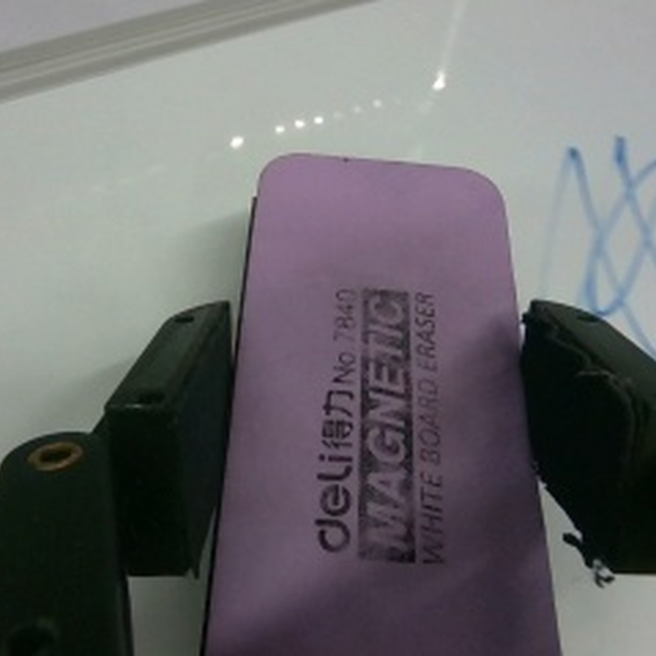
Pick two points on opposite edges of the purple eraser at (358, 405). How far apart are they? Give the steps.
Real size ≈ 4.2 cm
Endpoints: (233, 405), (520, 405)
Size in the image = 520 - 233 = 287 px
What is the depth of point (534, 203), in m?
0.159
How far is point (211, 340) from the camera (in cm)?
8.6
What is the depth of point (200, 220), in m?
0.147
